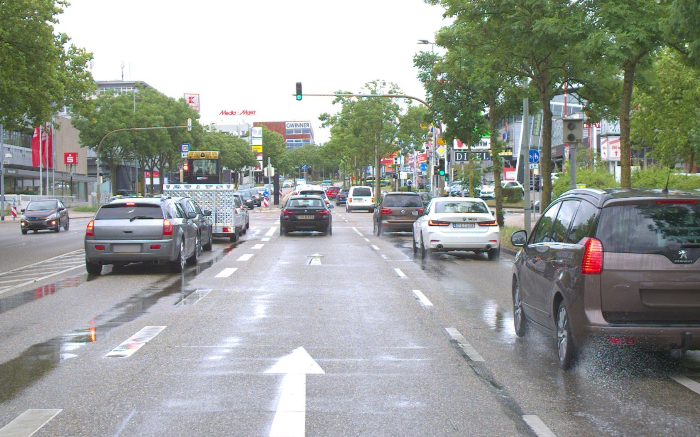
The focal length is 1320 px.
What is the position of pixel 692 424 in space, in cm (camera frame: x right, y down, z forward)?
(231, 138, 894)

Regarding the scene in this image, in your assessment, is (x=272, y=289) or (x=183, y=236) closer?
(x=272, y=289)

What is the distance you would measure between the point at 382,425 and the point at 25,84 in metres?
38.3

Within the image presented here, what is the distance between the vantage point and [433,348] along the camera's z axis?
13239mm

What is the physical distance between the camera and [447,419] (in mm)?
9242

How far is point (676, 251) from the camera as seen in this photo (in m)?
11.0

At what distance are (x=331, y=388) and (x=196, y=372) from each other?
1.43 m

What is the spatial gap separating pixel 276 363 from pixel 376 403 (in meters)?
2.39

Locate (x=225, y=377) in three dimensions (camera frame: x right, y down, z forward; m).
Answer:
(-1.05, 1.33, 11.12)

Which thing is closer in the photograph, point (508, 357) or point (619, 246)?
point (619, 246)

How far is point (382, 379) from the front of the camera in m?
11.2

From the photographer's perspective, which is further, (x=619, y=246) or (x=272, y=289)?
(x=272, y=289)

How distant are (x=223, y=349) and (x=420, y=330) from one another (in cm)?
286

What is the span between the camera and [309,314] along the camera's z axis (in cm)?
1684

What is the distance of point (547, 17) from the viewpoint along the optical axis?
2595cm

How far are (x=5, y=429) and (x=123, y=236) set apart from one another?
1637 centimetres

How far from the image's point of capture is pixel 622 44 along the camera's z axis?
22.7 meters

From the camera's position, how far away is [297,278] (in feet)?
77.4

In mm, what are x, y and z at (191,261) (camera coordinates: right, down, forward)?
(-3084, 843, 25820)

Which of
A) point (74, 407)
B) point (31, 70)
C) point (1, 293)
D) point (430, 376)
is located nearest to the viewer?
point (74, 407)

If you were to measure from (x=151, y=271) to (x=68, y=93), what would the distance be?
21687 mm

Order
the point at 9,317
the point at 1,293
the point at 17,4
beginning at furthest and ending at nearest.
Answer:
the point at 17,4 > the point at 1,293 > the point at 9,317

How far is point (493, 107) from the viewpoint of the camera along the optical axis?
1949 inches
